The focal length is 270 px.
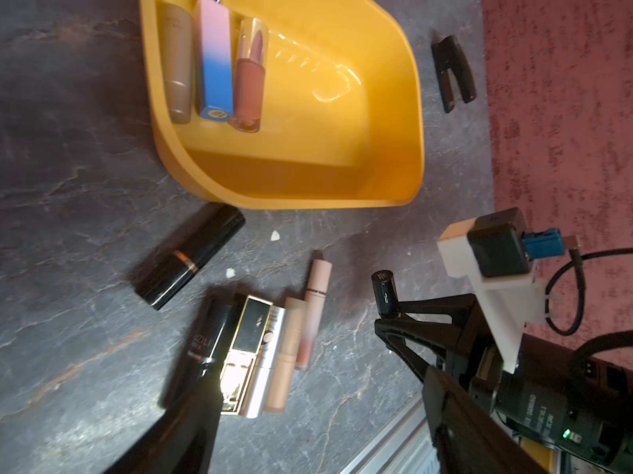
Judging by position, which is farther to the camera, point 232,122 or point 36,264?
point 232,122

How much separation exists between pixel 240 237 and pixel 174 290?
0.207ft

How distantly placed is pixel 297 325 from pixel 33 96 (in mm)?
212

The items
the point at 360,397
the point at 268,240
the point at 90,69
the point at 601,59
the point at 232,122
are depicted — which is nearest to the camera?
the point at 90,69

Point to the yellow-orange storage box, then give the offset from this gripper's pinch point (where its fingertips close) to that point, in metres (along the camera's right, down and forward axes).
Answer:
(398,123), offset (0.087, -0.167, 0.194)

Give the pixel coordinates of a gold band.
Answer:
(185,258)

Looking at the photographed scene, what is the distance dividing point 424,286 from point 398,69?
27.9 cm

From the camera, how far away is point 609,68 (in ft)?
1.65

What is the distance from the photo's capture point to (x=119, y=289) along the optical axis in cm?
16.6

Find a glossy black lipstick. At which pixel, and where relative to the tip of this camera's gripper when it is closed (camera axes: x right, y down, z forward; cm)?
[384,295], offset (5.9, -0.1, 14.4)

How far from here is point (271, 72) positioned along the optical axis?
232mm

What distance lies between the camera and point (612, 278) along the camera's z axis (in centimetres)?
53.4

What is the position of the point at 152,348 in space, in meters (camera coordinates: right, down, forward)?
(-0.106, 0.068, 0.176)

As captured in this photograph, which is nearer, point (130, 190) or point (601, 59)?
point (130, 190)

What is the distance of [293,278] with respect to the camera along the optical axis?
249 mm

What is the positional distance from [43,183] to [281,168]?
0.15m

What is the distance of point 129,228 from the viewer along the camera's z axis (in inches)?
6.70

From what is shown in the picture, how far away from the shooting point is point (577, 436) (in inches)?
5.99

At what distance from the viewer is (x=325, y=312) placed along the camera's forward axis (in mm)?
272

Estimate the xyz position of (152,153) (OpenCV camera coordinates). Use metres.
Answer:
(-0.108, -0.052, 0.179)
